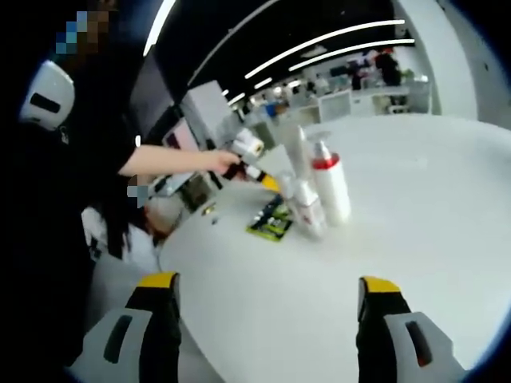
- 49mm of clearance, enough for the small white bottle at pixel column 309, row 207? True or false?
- true
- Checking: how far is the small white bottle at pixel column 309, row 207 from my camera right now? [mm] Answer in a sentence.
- The estimated depth of the small white bottle at pixel column 309, row 207 from the camera is 251mm.
